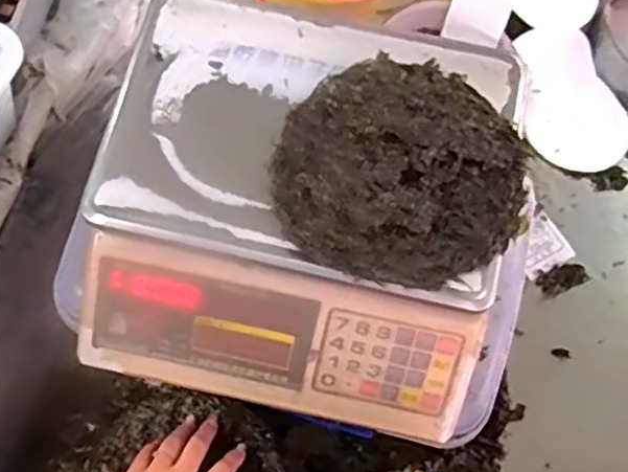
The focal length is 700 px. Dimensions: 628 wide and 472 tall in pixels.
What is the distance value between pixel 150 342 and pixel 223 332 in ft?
0.198

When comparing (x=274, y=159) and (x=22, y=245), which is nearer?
(x=274, y=159)

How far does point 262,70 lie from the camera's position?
0.582 metres

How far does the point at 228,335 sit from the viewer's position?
55.8cm

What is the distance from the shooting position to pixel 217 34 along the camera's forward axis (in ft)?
1.935

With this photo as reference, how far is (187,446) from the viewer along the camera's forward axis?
598 millimetres

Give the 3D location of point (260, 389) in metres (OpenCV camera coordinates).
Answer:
(-0.046, 0.130, 0.572)

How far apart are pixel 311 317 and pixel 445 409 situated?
0.135 meters

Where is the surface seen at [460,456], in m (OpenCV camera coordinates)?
(0.139, 0.214, 0.664)

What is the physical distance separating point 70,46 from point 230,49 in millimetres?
202

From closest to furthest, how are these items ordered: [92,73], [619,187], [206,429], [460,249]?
[460,249]
[206,429]
[92,73]
[619,187]

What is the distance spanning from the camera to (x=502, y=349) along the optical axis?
65.8cm

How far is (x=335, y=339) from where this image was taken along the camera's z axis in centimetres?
55.7

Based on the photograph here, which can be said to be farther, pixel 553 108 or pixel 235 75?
pixel 553 108

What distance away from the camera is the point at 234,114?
0.560 m

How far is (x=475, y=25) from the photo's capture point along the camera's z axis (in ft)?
2.898

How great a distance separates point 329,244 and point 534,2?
59.0 cm

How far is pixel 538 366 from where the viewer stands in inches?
32.19

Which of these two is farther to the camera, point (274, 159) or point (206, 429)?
point (206, 429)

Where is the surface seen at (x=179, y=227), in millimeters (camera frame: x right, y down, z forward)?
(-104, -5, 529)

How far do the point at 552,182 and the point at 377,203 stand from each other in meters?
0.448

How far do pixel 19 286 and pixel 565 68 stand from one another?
2.353 ft

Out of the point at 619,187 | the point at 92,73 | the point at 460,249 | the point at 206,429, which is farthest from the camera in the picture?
the point at 619,187
